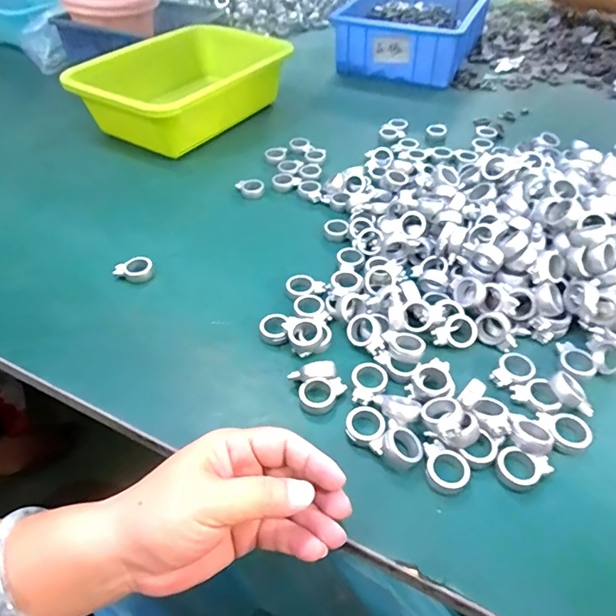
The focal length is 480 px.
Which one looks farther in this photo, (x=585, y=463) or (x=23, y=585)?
(x=585, y=463)

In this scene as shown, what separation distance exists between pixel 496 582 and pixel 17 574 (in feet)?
0.870

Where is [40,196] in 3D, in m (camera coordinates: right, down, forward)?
(-0.283, -0.118, 0.504)

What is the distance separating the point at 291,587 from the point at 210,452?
0.354 m

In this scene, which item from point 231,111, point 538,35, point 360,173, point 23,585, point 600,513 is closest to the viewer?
point 23,585

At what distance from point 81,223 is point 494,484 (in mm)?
438

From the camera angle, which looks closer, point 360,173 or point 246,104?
point 360,173

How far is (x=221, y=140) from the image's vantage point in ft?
2.052

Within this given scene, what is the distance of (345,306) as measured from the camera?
386 millimetres

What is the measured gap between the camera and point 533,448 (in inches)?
11.89

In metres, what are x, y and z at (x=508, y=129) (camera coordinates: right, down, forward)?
(0.268, -0.239, 0.636)

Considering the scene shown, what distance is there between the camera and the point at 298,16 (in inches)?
37.18

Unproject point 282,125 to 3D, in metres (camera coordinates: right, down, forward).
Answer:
(-0.037, -0.263, 0.687)

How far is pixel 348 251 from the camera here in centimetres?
44.5

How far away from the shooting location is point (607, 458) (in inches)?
12.03

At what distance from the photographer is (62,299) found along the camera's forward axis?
43.7 centimetres

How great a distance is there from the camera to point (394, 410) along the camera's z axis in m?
0.319

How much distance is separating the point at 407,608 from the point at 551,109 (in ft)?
2.181

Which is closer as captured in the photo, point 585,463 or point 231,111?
point 585,463

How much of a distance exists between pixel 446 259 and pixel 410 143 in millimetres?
251

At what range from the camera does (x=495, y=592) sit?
0.933 ft

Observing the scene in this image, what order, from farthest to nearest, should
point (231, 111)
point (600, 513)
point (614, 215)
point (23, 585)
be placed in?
point (231, 111) > point (614, 215) > point (600, 513) > point (23, 585)

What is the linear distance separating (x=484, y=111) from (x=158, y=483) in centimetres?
66.7
